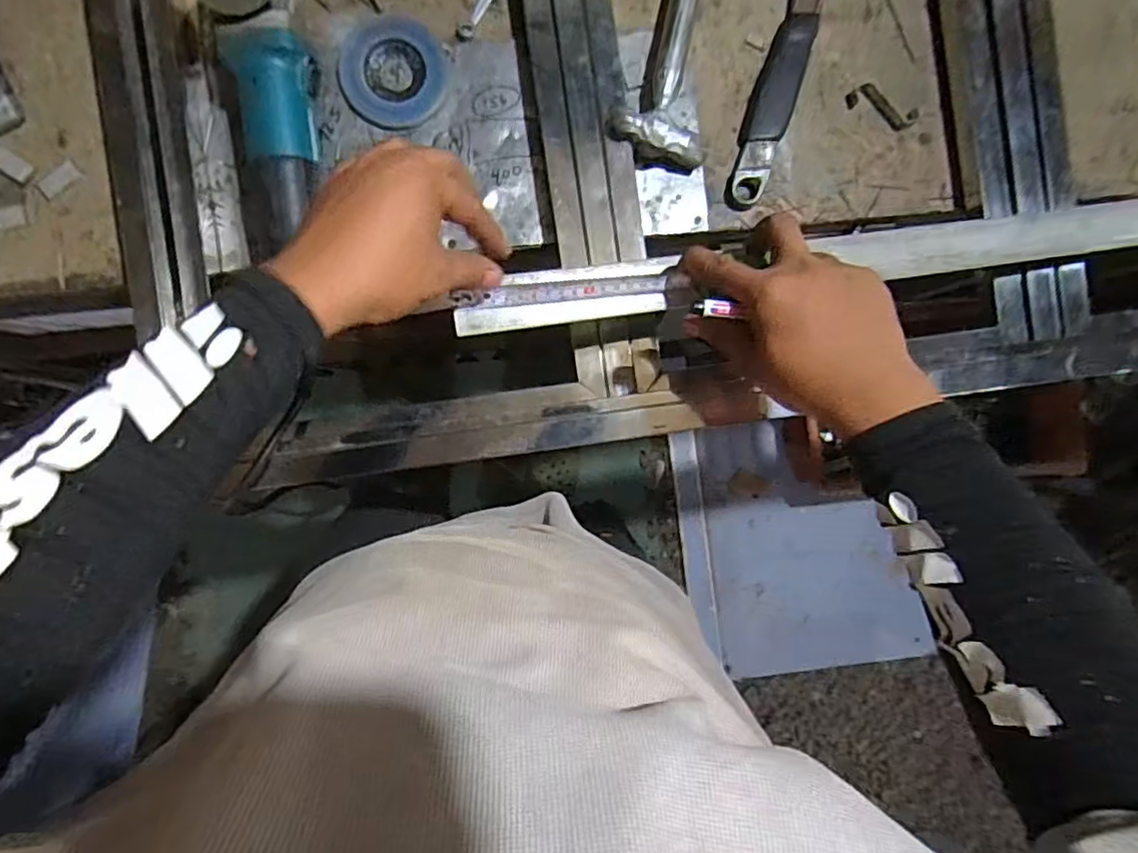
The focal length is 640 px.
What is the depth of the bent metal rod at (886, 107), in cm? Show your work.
Opposite edges: (849, 91), (915, 122)
Actual size ≈ 6.7 cm
Size in pixels = √((915 − 849)² + (122 − 91)²) = 73 px
Distance = focal length × actual size / size in pixels = 640 × 6.7 / 73 = 58.7 cm
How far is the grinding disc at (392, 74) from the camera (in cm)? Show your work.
Opposite edges: (392, 16), (392, 131)
Actual size ≈ 10.6 cm
Size in pixels = 131 − 16 = 115 px
Distance = focal length × actual size / size in pixels = 640 × 10.6 / 115 = 59.0 cm
